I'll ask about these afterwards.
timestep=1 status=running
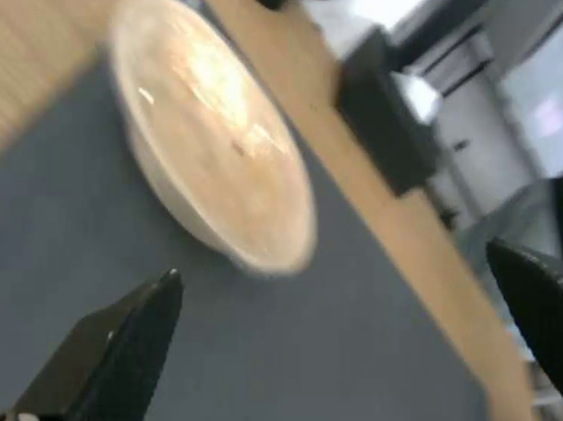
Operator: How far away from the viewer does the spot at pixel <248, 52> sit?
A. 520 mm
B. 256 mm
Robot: A
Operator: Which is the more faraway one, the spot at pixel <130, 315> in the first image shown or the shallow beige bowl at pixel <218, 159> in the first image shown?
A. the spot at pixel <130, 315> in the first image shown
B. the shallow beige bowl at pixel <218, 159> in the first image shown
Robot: B
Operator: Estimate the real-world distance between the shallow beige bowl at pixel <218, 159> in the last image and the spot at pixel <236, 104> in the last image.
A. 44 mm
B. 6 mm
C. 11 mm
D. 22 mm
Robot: A
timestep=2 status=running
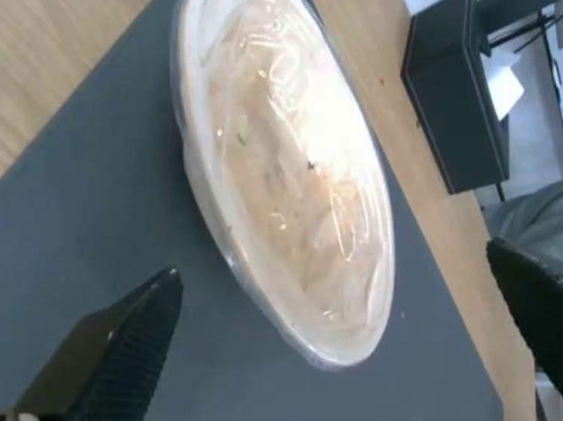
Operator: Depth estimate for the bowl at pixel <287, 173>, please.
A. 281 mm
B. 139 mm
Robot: A
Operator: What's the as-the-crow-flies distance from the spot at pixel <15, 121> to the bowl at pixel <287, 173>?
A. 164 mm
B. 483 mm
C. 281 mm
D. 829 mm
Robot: A
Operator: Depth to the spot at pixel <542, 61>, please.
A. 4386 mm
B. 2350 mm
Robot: B
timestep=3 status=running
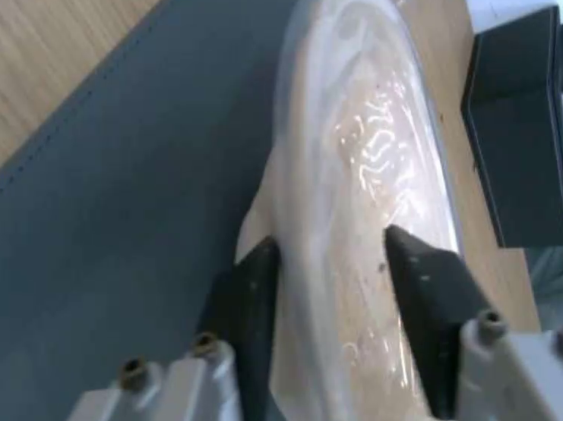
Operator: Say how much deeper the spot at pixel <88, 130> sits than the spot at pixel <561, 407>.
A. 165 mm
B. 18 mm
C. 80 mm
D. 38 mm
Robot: C
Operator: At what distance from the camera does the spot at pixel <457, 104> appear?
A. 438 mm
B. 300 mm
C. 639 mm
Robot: A
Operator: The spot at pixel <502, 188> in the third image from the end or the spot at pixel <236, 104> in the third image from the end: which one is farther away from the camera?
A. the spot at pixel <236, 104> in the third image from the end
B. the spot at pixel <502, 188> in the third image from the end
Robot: B
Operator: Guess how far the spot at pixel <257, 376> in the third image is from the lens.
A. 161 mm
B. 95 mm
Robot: B
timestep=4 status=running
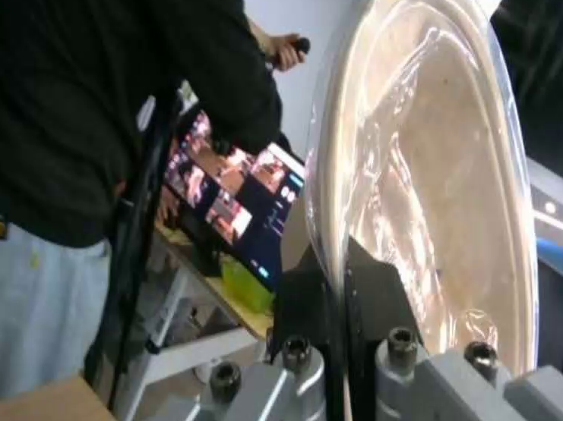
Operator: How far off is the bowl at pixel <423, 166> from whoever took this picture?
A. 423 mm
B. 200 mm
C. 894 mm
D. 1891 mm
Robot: B
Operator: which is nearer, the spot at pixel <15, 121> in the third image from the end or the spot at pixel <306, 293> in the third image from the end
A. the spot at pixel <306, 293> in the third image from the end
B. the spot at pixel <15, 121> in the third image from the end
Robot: B
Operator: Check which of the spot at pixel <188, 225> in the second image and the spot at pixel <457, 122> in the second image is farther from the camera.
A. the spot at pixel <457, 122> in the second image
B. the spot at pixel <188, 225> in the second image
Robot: A
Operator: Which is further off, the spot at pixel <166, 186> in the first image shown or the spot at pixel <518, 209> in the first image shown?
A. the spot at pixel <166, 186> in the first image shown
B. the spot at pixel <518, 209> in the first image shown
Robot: B
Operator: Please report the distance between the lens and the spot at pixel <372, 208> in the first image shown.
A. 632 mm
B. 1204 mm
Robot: A
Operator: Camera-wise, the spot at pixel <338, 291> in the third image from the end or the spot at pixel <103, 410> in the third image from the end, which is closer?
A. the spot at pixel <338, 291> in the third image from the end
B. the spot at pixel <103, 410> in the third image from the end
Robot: B
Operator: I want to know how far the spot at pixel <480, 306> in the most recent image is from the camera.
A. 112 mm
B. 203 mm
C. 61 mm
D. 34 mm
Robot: B
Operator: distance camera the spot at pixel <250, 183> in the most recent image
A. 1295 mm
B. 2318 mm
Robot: A
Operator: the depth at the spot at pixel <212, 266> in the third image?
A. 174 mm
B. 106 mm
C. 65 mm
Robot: A
